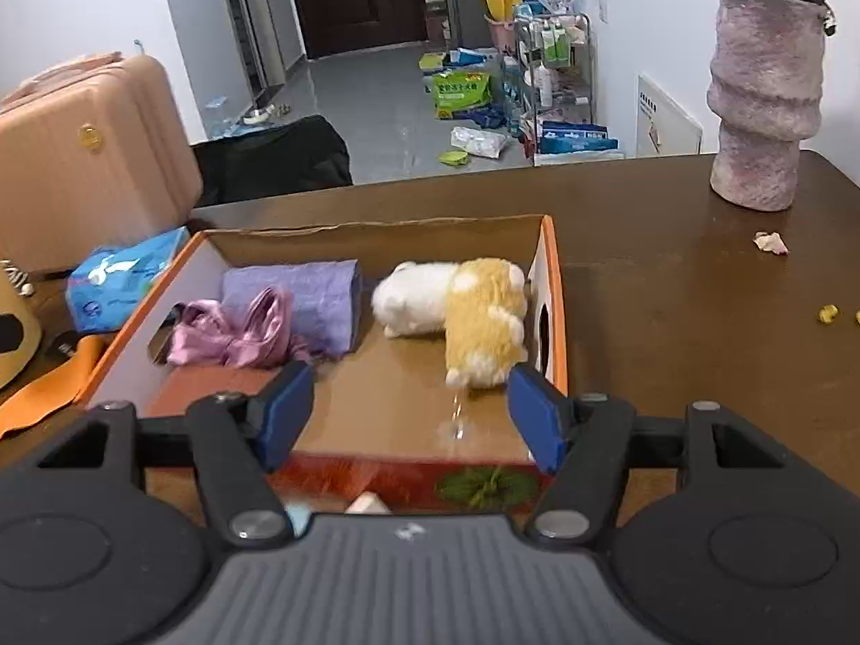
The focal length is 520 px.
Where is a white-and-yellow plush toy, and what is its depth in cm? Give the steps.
Location: (486, 302)
Edge pixels: (445, 323), (523, 323)
Size in the image = 523 - 445 = 78 px
True size ≈ 5.6 cm
Depth = focal length · true size / size in the image = 520 · 5.6 / 78 = 37.3 cm
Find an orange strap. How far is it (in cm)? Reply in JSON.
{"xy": [60, 387], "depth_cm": 42.0}
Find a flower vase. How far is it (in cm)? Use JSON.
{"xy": [764, 94], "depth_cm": 40.6}
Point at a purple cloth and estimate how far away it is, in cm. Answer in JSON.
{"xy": [207, 337], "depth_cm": 39.7}
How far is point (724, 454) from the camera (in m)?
0.074
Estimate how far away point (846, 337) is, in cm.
32.4
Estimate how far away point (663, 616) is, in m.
0.039
